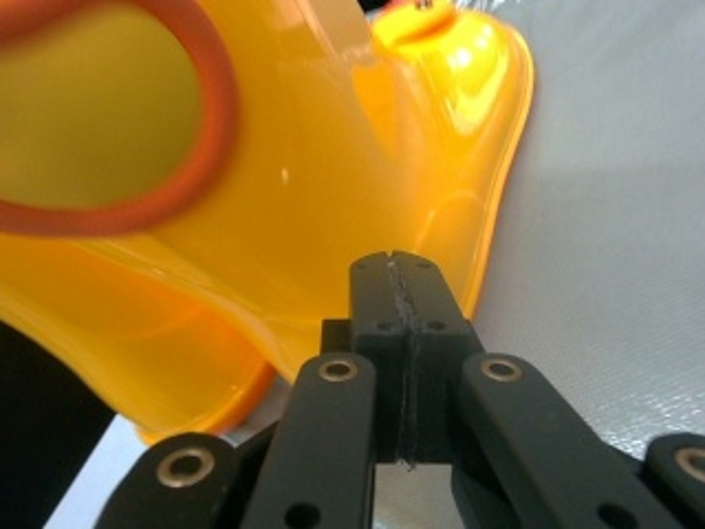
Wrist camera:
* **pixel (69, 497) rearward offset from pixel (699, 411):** 264 millimeters
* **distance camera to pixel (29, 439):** 1149 millimeters
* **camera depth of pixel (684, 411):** 257 millimeters
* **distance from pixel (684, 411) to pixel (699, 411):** 7 millimeters
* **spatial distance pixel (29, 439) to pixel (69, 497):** 807 millimeters
